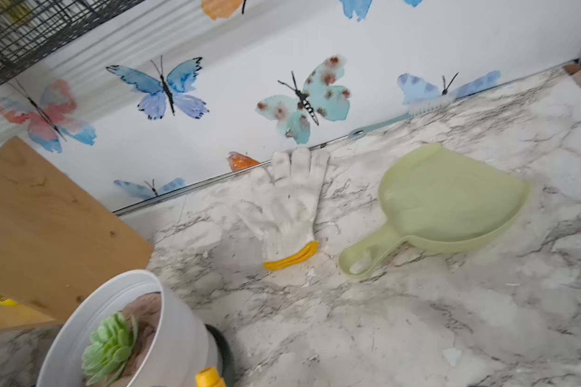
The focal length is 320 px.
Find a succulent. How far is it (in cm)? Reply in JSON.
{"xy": [107, 354], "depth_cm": 25.8}
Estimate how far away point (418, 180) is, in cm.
38.1
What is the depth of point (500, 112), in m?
0.401
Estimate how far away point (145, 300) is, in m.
0.316
